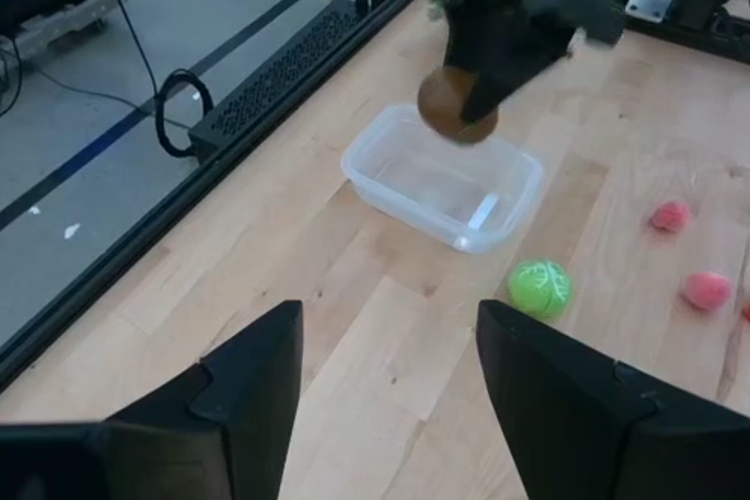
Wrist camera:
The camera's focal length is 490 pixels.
- the brown kiwi left or right of hand: right
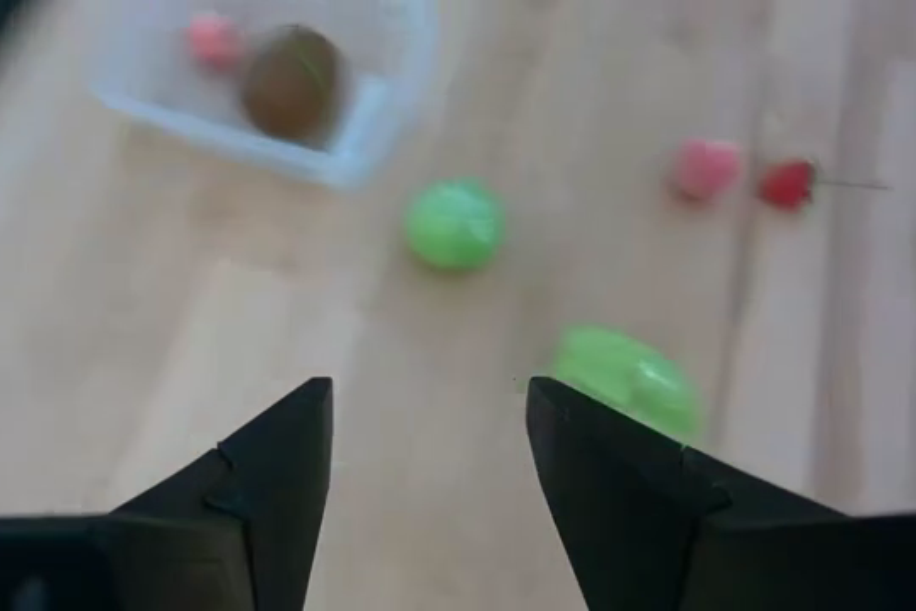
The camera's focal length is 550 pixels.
- the small strawberry @ (789, 179) left or right of hand: right
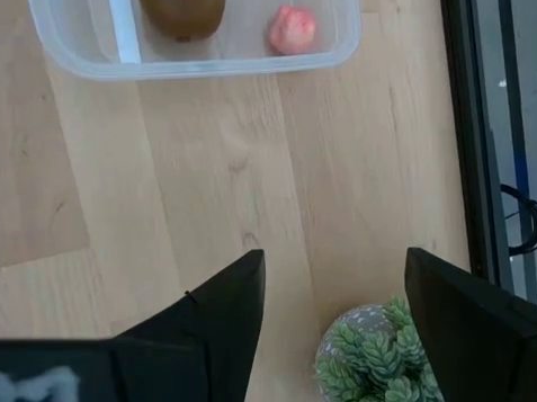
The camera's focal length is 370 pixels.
- the brown kiwi left or right of hand: left
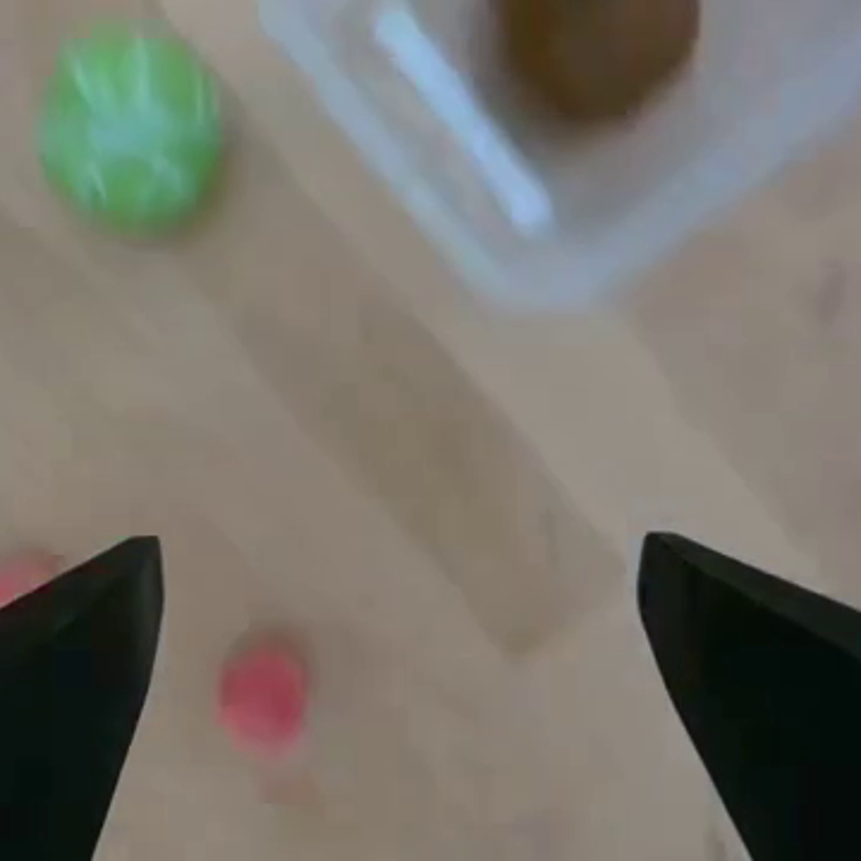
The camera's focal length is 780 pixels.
- the brown kiwi left or right of hand: right
